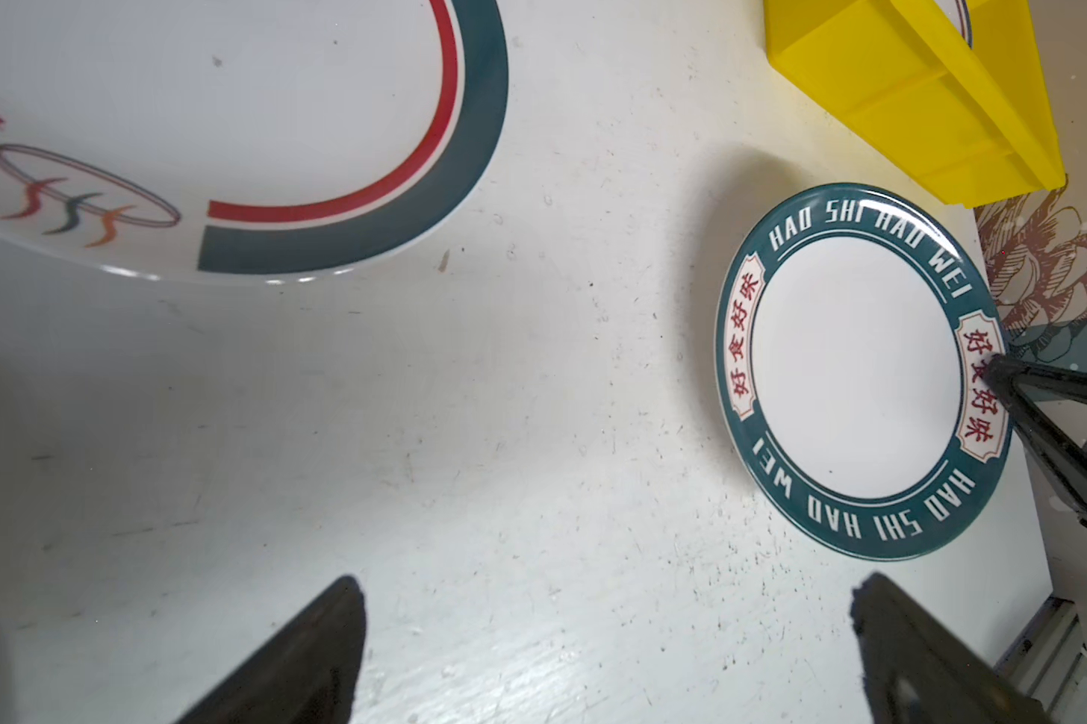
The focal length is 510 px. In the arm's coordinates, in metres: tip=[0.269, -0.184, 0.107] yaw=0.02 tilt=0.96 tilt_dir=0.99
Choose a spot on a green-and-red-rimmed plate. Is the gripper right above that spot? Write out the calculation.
Green-and-red-rimmed plate: at (165, 30)
Going straight down, the gripper lands at: (420, 545)
Offset right in the picture ≈ -0.088 m
Offset up in the picture ≈ 0.138 m
Picture right, in the arm's axes = (cos(yaw), sin(yaw)) = (cos(0.02), sin(0.02)) = (1.000, 0.020)
Picture up, in the arm's axes = (-sin(yaw), cos(yaw)) = (-0.020, 1.000)
Move = offset right × picture right + offset up × picture up = -0.088 × (1.000, 0.020) + 0.138 × (-0.020, 1.000) = (-0.091, 0.136) m
Goal = tip + move = (0.269, -0.184) + (-0.091, 0.136) = (0.178, -0.048) m
Distance to move = √((-0.091)² + 0.136²) = 0.164 m
Lined up (within 0.02 m)? 0.164 ≥ 0.02, so no
